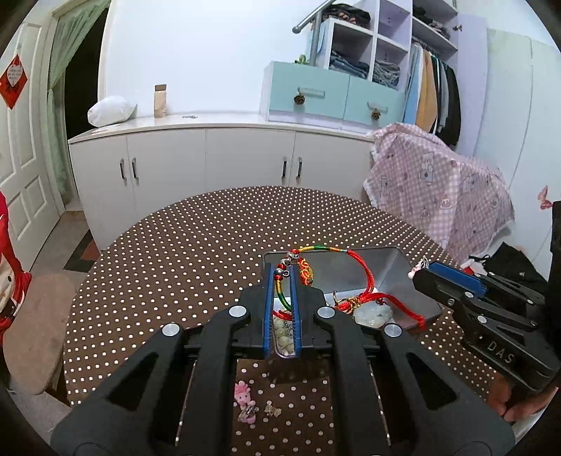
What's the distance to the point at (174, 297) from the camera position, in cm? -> Close to 19.6 cm.
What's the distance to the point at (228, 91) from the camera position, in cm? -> Close to 111.5 cm.
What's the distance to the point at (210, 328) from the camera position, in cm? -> Close to 6.6 cm.
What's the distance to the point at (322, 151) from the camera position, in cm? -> Close to 93.7 cm.
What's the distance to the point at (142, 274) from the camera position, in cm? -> Close to 21.1 cm.
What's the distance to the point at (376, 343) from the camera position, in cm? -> Close to 6.4 cm.
